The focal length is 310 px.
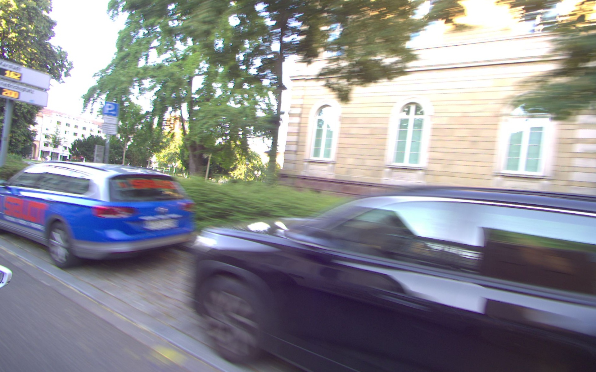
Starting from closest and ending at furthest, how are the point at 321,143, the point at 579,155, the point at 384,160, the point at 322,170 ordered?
the point at 579,155 < the point at 384,160 < the point at 322,170 < the point at 321,143

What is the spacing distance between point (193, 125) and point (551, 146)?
16.2 m

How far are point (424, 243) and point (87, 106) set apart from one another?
1643cm

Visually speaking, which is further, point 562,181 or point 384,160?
point 384,160

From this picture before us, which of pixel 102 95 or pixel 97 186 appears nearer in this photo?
pixel 97 186

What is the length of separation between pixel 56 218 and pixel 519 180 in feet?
54.2

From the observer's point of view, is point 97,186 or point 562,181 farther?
point 562,181

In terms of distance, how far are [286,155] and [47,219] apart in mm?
16101

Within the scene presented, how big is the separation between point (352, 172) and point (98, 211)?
15.0m

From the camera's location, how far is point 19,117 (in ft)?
106

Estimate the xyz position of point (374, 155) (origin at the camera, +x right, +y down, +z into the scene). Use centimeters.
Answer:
(424, -213, 1726)

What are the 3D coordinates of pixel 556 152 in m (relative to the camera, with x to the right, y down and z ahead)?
(11.16, -1.73, 13.30)

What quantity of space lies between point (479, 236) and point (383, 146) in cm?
1602

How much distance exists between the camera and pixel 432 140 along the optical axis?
15.8m

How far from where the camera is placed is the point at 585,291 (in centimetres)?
249

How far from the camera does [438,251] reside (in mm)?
3058

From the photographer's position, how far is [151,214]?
440 centimetres

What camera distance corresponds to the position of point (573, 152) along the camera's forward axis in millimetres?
13018

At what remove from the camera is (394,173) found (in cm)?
1666

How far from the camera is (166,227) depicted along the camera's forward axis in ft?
15.2

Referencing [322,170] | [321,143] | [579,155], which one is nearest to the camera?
[579,155]

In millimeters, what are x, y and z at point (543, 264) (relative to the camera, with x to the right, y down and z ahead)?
(2161, 598, 2709)

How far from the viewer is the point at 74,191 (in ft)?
14.6
